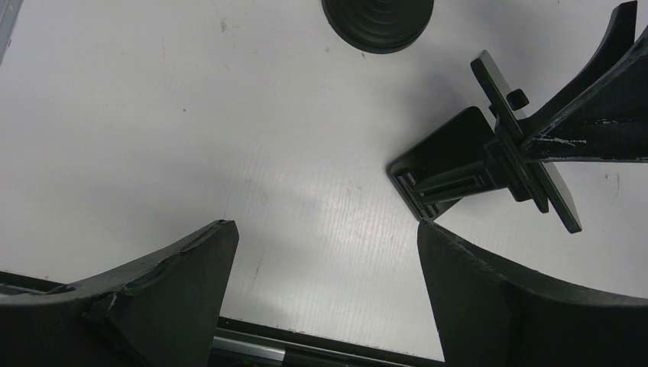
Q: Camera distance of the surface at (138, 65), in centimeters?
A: 28.9cm from the camera.
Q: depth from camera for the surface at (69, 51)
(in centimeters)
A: Looks like 28.0cm.
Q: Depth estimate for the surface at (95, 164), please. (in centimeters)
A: Roughly 28.0cm.
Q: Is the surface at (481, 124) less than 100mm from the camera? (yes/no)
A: No
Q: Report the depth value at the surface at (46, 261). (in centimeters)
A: The camera is 27.1cm from the surface at (46, 261).
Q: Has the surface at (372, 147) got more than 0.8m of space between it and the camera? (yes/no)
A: No
